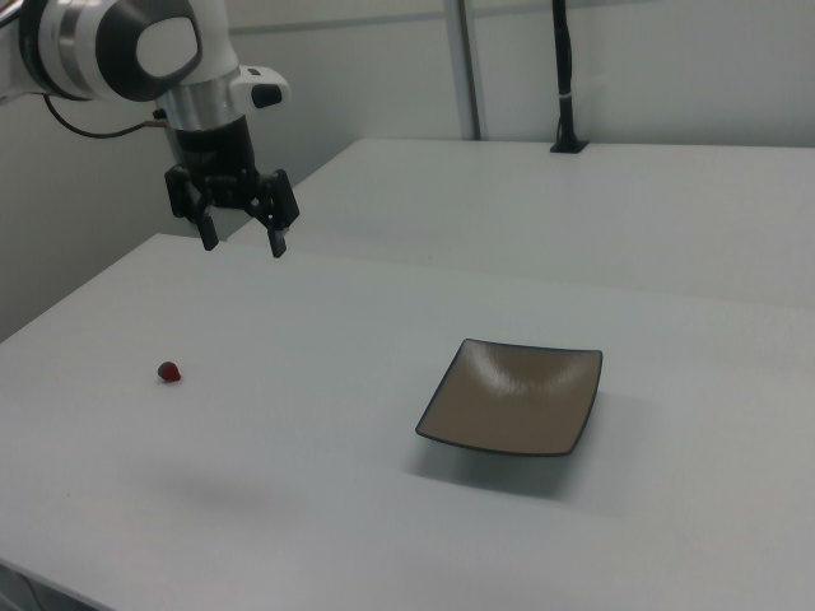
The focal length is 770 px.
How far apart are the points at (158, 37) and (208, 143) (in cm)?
14.3
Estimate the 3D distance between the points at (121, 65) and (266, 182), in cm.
20.9
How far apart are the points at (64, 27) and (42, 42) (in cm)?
2.9
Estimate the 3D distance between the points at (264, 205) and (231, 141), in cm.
8.7
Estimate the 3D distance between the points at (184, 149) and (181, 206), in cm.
9.7
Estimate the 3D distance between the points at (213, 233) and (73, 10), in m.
0.317
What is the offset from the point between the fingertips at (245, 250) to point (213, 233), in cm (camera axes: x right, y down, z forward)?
-4.0, -2.1, 0.9
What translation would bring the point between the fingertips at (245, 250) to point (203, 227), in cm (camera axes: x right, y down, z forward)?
-4.7, -2.6, -1.2
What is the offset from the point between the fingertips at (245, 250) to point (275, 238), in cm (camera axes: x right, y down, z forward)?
4.2, -1.1, -3.5
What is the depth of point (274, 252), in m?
0.892
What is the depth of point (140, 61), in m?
0.665
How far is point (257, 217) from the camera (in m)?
0.865
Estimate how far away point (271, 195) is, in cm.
84.1
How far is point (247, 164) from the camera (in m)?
0.835
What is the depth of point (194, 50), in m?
0.712
